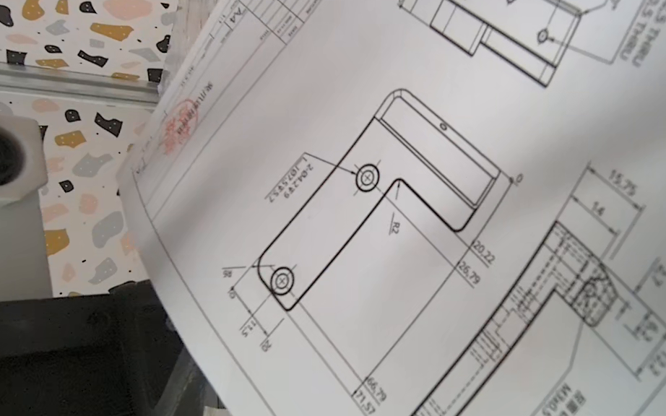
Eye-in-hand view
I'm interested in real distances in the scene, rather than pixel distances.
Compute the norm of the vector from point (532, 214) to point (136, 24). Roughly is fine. 0.79 meters.
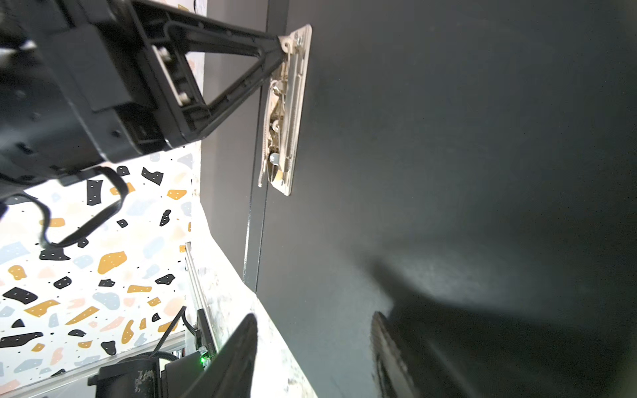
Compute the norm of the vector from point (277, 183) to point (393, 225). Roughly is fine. 0.10 meters.
